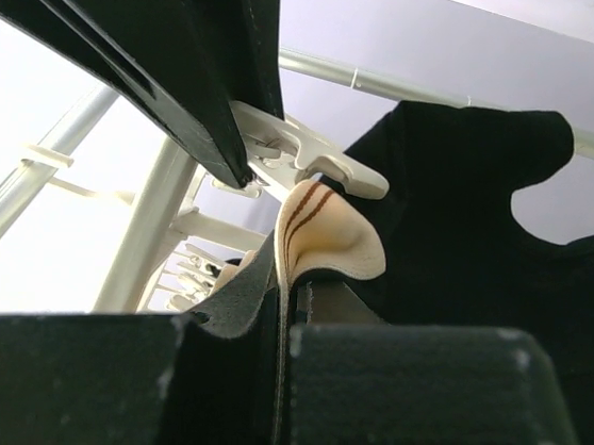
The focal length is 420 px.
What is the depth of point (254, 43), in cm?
10.7
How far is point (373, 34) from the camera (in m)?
0.570
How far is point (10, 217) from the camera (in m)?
0.255
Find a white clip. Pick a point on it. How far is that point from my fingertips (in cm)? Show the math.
Where the fingertips would meet: pixel (298, 241), depth ~ 14.9 cm
White clip: pixel (306, 152), depth ~ 11.8 cm
Ahead = object depth - fingertip depth = 11.8 - 14.9 = -3.1 cm
Right of the fingertips ~ 0.3 cm
Down from the fingertips ~ -2.9 cm
Straight-line distance = sqrt(ahead**2 + right**2 + down**2) = sqrt((-3.1)**2 + 0.3**2 + (-2.9)**2) = 4.3 cm
